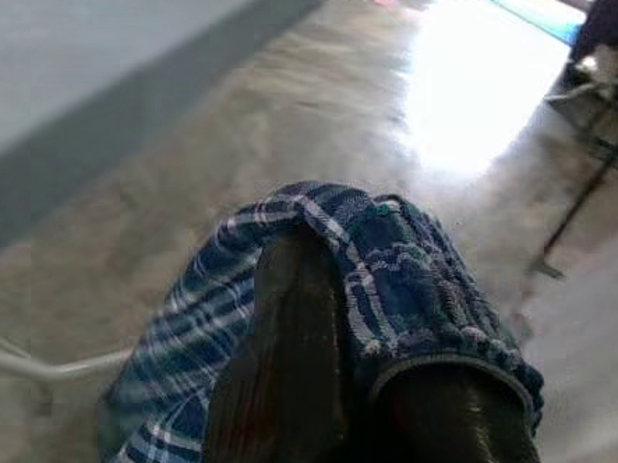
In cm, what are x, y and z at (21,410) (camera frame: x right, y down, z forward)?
(-42.6, 26.6, 83.9)

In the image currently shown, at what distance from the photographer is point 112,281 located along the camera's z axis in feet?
3.302

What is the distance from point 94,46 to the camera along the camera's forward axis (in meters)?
0.218

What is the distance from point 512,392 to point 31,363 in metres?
0.795

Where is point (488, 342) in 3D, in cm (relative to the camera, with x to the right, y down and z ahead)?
(2.0, 1.2, 6.2)

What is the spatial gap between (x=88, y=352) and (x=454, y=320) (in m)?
0.935

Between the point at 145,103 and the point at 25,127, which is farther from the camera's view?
the point at 145,103

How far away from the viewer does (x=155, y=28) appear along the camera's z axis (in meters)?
0.242

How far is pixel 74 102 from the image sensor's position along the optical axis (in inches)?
7.47

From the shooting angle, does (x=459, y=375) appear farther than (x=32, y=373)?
No

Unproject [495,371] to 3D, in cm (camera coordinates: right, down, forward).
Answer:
(2.0, 1.5, 6.1)

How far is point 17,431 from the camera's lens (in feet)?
2.697

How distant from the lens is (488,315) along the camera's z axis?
2.62 inches

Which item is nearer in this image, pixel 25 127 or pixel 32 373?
pixel 25 127

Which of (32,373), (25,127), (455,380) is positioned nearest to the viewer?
(455,380)

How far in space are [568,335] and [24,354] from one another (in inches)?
34.70

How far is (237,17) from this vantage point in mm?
280

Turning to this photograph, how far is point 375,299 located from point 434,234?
15mm

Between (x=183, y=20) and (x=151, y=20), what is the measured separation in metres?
0.015

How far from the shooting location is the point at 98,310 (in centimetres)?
95.8

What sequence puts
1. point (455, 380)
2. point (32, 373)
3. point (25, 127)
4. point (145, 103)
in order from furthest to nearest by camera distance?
point (32, 373)
point (145, 103)
point (25, 127)
point (455, 380)

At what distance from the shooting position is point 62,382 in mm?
875
